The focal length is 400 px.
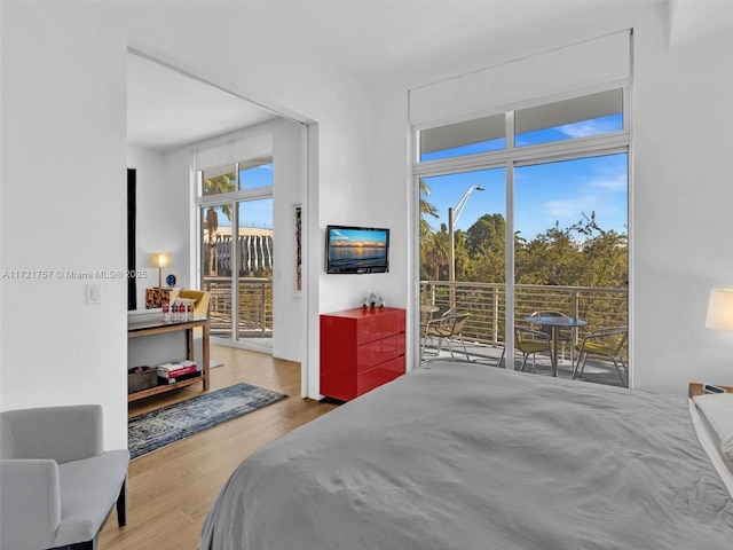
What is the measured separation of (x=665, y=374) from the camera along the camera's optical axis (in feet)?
9.76

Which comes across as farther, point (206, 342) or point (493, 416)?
point (206, 342)

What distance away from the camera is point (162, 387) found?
356cm

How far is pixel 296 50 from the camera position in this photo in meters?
3.42

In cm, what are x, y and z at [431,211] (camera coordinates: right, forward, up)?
(67, 419, 66)

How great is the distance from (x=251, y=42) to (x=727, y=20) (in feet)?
10.7

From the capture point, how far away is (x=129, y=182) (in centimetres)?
622

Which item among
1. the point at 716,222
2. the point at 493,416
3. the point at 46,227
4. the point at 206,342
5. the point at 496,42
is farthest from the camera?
the point at 206,342

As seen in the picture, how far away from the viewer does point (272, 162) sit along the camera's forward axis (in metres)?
5.47

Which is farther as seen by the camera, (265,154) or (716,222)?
(265,154)

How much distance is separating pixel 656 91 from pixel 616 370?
7.11ft

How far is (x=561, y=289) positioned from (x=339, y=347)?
2.00 metres

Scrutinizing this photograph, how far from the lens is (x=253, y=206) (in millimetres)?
5875

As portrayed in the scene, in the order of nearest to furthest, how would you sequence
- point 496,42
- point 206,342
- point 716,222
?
1. point 716,222
2. point 496,42
3. point 206,342

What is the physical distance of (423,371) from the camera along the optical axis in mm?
2229

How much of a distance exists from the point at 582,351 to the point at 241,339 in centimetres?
456

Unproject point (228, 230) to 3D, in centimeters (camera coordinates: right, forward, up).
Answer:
(-210, 615, 67)

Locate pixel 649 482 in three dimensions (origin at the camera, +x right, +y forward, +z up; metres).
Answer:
(0.79, 1.12, -0.58)

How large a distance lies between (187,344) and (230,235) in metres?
2.52

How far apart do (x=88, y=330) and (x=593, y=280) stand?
11.8 ft

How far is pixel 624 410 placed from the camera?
5.42 ft

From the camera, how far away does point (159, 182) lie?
6758mm

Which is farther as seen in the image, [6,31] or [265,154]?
[265,154]
